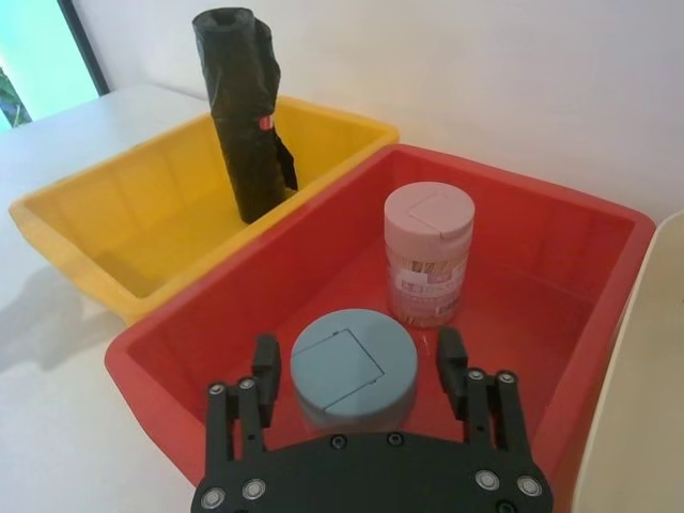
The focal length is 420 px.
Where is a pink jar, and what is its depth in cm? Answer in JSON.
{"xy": [428, 251], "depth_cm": 22.2}
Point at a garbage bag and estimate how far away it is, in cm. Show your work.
Location: (244, 119)
Edge pixels: (213, 120), (275, 107)
Span in the image = √((275 − 213)² + (120 − 107)²) = 63 px
True span ≈ 4.7 cm
Distance = focal length × true span ÷ span in the image = 420 × 4.7 ÷ 63 = 31.3 cm
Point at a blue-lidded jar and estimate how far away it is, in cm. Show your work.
Location: (353, 369)
Edge pixels: (291, 368), (417, 368)
Span in the image = 417 − 291 = 126 px
True span ≈ 4.7 cm
Distance = focal length × true span ÷ span in the image = 420 × 4.7 ÷ 126 = 15.7 cm
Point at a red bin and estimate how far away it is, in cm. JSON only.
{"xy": [534, 224], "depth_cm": 26.6}
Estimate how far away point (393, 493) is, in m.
0.10
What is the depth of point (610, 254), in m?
0.24
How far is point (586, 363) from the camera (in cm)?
16.4
